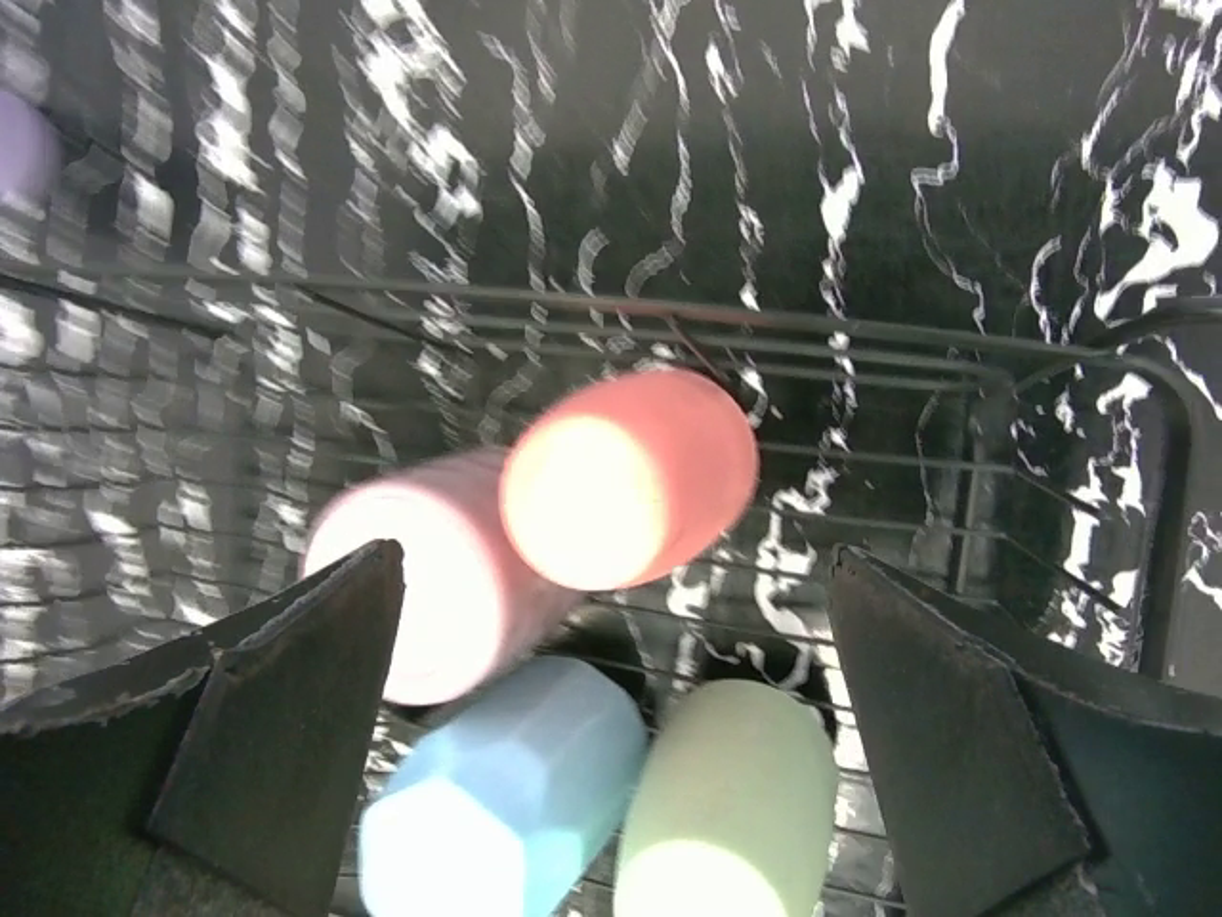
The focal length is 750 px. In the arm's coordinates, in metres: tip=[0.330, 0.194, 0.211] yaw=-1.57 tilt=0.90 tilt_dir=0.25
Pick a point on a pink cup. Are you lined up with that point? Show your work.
Pink cup: at (478, 606)
Going straight down, the gripper lands at: (695, 527)
Error right in the image ≈ -0.075 m
Error up in the image ≈ -0.029 m
Image right, in the arm's axes = (cos(yaw), sin(yaw)) = (cos(-1.57), sin(-1.57)) = (0.001, -1.000)
Image up, in the arm's axes = (-sin(yaw), cos(yaw)) = (1.000, 0.001)
Move = error right * image right + error up * image up = -0.075 * (0.001, -1.000) + (-0.029) * (1.000, 0.001) = (-0.029, 0.075) m
Target = tip + move = (0.330, 0.194) + (-0.029, 0.075) = (0.301, 0.269) m
Distance to move = sqrt((-0.029)^2 + 0.075^2) = 0.080 m
Lined up (within 0.02 m)? 0.080 >= 0.02, so no
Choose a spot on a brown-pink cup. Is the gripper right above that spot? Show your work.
Brown-pink cup: at (638, 469)
Going straight down, the gripper lands at: (695, 527)
Error right in the image ≈ -0.011 m
Error up in the image ≈ 0.018 m
Image right, in the arm's axes = (cos(yaw), sin(yaw)) = (cos(-1.57), sin(-1.57)) = (0.001, -1.000)
Image up, in the arm's axes = (-sin(yaw), cos(yaw)) = (1.000, 0.001)
Move = error right * image right + error up * image up = -0.011 * (0.001, -1.000) + 0.018 * (1.000, 0.001) = (0.018, 0.011) m
Target = tip + move = (0.330, 0.194) + (0.018, 0.011) = (0.348, 0.205) m
Distance to move = sqrt(0.018^2 + 0.011^2) = 0.021 m
Lined up (within 0.02 m)? 0.021 >= 0.02, so no
